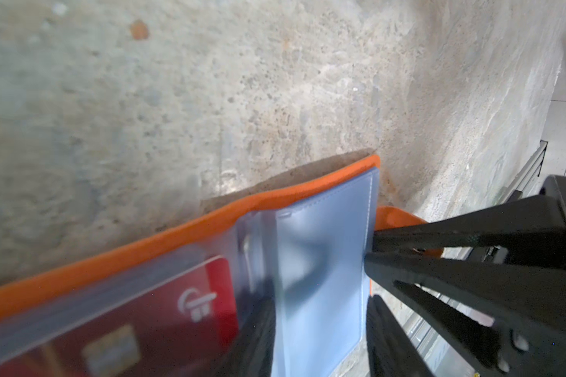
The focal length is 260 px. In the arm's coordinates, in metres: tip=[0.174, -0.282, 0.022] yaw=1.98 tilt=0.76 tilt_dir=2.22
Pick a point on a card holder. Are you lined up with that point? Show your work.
Card holder: pixel (124, 256)
Where the gripper would land if it went straight down: (299, 294)
Gap right in the image ≈ -0.049 m
Gap up in the image ≈ 0.039 m
Image right, in the arm's axes = (cos(yaw), sin(yaw)) = (cos(1.98), sin(1.98)) = (-0.398, 0.917)
Image up, in the arm's axes = (-sin(yaw), cos(yaw)) = (-0.917, -0.398)
Move = gap right * image right + gap up * image up = -0.049 * (-0.398, 0.917) + 0.039 * (-0.917, -0.398) = (-0.016, -0.060) m
Target = tip + move = (0.174, -0.282) + (-0.016, -0.060) = (0.158, -0.342) m
Length of the move = sqrt((-0.016)^2 + (-0.060)^2) = 0.062 m
Lined up (within 0.02 m)? 0.062 >= 0.02, so no
